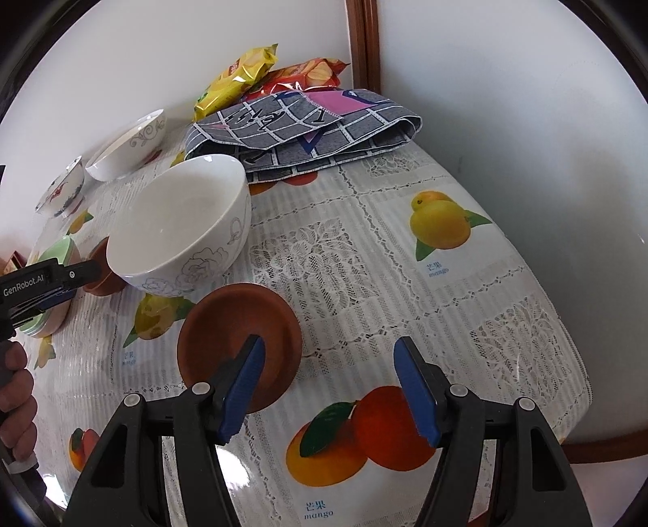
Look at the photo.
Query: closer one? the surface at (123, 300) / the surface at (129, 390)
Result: surface at (129, 390)
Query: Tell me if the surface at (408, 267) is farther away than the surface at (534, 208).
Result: no
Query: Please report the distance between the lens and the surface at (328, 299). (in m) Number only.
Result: 0.161
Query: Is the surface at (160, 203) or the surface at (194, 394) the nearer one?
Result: surface at (194, 394)
